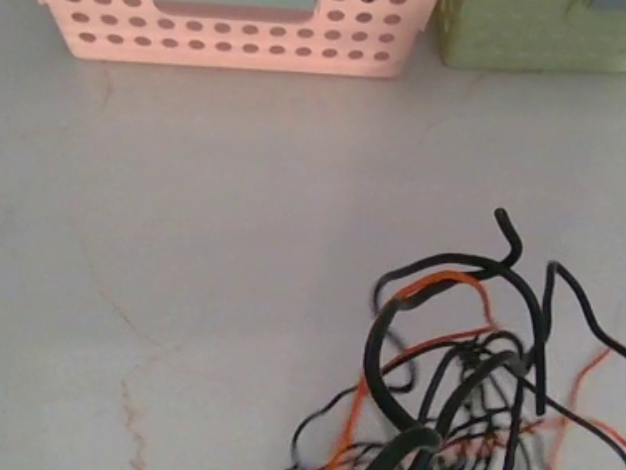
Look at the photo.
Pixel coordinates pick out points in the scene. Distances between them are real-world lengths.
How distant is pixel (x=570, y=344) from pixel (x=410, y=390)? 0.090 m.
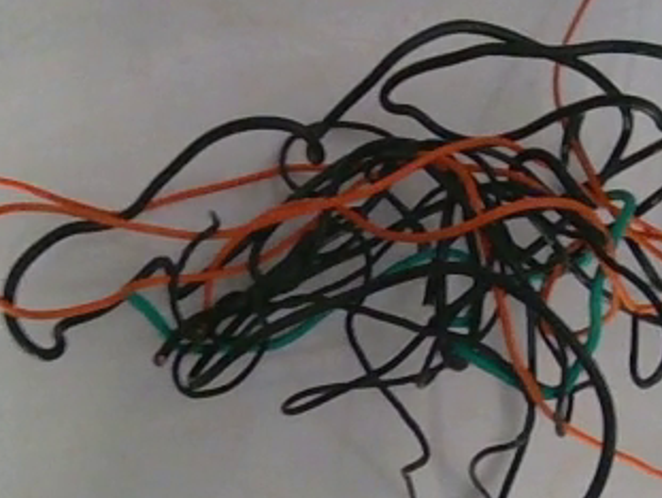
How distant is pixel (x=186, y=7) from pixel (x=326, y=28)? 0.037 m.
